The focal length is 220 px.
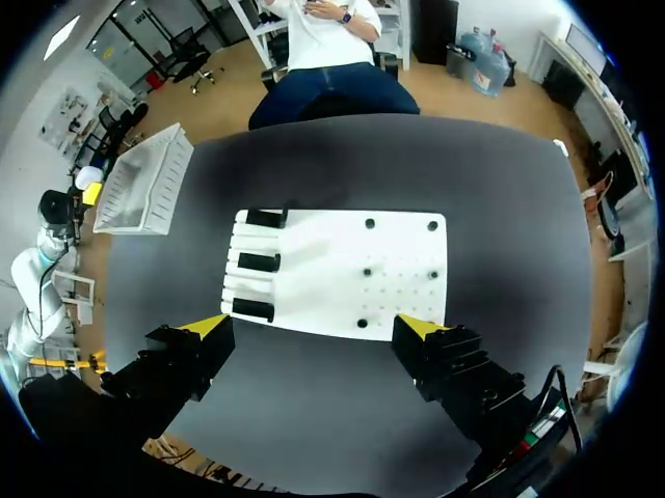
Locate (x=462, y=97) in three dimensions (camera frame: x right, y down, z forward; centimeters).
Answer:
(107.1, -109.4, 112.3)

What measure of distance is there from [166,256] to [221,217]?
15.3 centimetres

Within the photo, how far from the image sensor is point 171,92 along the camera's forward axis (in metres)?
2.299

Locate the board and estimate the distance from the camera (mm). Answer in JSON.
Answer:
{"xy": [333, 270], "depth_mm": 268}

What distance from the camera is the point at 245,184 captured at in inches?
13.65

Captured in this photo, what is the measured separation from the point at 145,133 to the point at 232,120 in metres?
1.898

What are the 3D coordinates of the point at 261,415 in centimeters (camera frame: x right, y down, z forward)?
(-8.8, 25.8, 24.2)

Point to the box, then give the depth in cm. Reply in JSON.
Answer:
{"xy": [147, 182], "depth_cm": 45.0}

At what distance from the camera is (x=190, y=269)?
331 millimetres

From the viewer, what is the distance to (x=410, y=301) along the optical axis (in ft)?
0.776

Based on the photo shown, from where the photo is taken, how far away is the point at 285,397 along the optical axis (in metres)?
0.243

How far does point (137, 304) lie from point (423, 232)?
0.563m

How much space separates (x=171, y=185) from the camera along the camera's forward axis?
1.203ft

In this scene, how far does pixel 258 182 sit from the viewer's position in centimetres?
34.1

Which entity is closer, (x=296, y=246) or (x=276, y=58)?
(x=296, y=246)

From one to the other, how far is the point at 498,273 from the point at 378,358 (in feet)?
0.635

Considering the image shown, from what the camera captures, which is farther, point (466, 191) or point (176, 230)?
point (176, 230)

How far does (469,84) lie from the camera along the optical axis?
114.0 centimetres

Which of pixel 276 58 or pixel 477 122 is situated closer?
pixel 477 122
